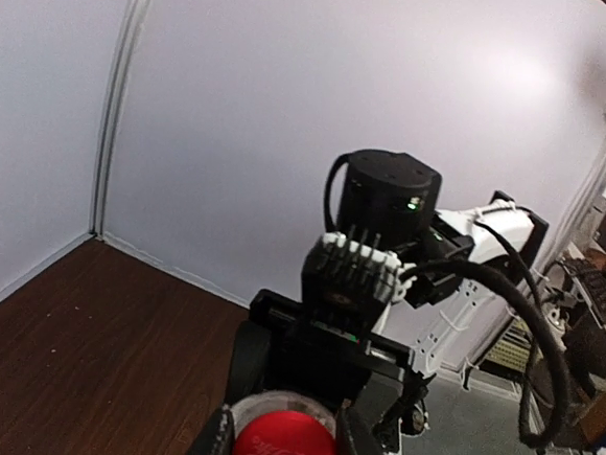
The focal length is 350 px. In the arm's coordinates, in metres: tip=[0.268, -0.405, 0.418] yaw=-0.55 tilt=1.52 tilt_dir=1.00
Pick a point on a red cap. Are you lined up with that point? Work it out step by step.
Red cap: pixel (284, 446)
Spot straight below the gripper: (284, 424)
Offset right in the image ≈ -0.001 m
Offset up in the image ≈ -0.009 m
Image right, in the arm's axes = (cos(yaw), sin(yaw)) = (cos(-0.55), sin(-0.55)) = (0.853, -0.523)
Image up, in the arm's axes = (-sin(yaw), cos(yaw)) = (0.523, 0.853)
Move = offset right × image right + offset up × image up = -0.001 × (0.853, -0.523) + (-0.009) × (0.523, 0.853) = (-0.006, -0.007) m
Target = tip + move = (0.268, -0.405) + (-0.006, -0.007) = (0.262, -0.412) m
Length of the move = √((-0.006)² + (-0.007)²) = 0.009 m
Lined up (within 0.02 m)? 0.009 < 0.02, so yes
